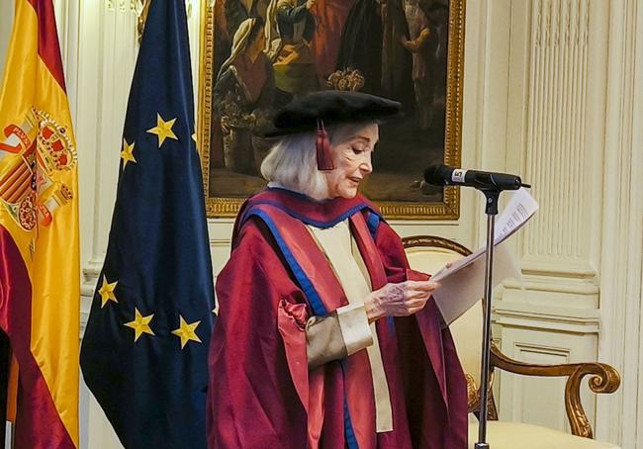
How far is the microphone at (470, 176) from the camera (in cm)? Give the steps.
Edge pixels: (423, 175), (530, 185)
Actual size across the line of sight: about 30.7 cm
Size in pixels = sqrt((530 - 423)^2 + (185 - 175)^2) = 107 px
Focal length: about 1930 px
Depth = focal length * actual size / size in pixels = 1930 * 30.7 / 107 = 553.7 cm
